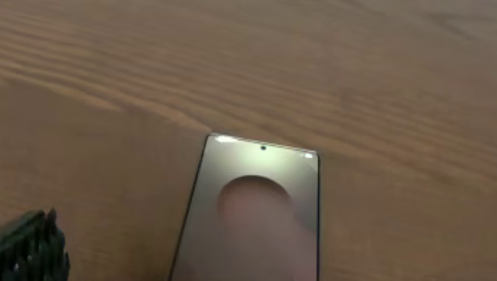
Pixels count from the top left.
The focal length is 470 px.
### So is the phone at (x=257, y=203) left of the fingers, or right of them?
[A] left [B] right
A

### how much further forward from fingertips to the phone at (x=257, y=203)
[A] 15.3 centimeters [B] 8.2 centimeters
A

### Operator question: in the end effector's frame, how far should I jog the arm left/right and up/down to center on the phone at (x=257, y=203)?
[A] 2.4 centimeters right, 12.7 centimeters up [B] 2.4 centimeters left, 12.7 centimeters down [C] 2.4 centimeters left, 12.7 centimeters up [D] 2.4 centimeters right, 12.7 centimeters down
B

